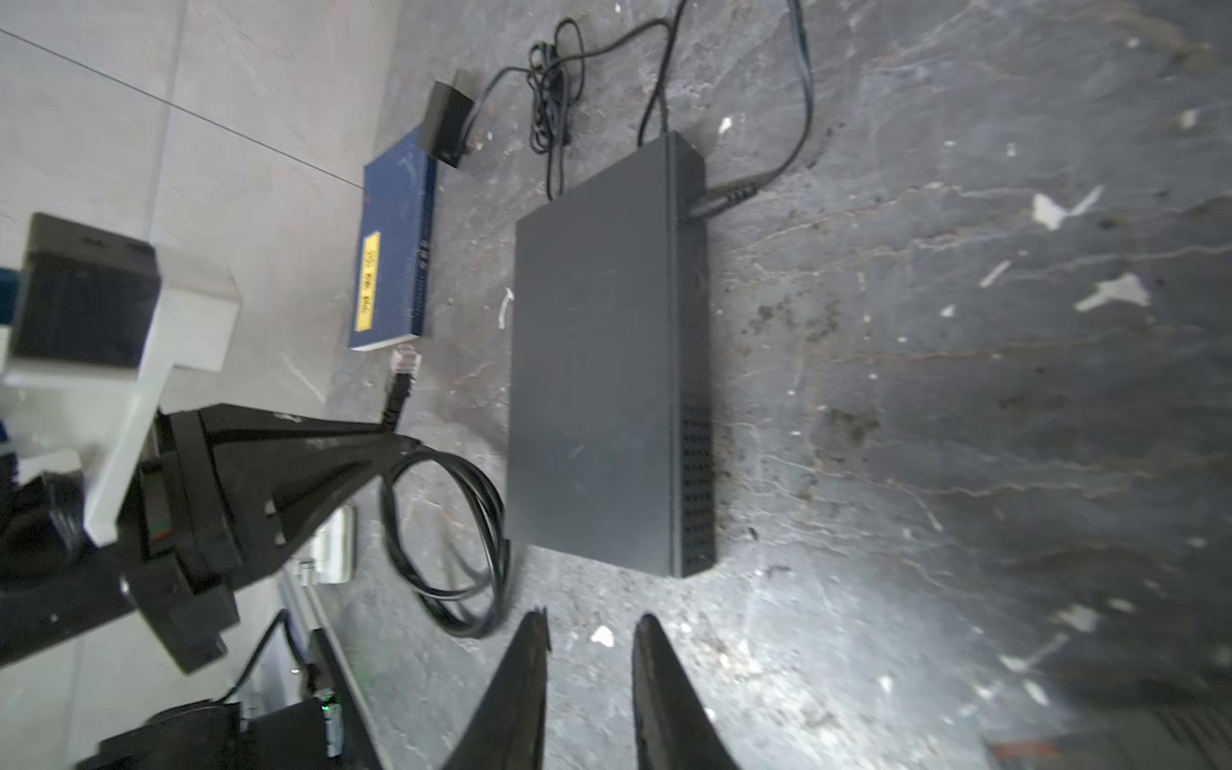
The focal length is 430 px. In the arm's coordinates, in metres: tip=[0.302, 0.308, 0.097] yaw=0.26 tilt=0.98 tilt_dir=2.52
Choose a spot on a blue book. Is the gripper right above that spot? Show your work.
Blue book: pixel (400, 178)
Going straight down, the gripper lands at: (748, 575)
Error right in the image ≈ -0.300 m
Error up in the image ≈ 0.299 m
Image right, in the arm's axes = (cos(yaw), sin(yaw)) = (cos(0.26), sin(0.26)) = (0.966, 0.257)
Image up, in the arm's axes = (-sin(yaw), cos(yaw)) = (-0.257, 0.966)
Move = error right × image right + error up × image up = -0.300 × (0.966, 0.257) + 0.299 × (-0.257, 0.966) = (-0.367, 0.212) m
Target = tip + move = (0.302, 0.308) + (-0.367, 0.212) = (-0.065, 0.520) m
Distance to move = √((-0.367)² + 0.212²) = 0.424 m
Lined up (within 0.02 m)? 0.424 ≥ 0.02, so no
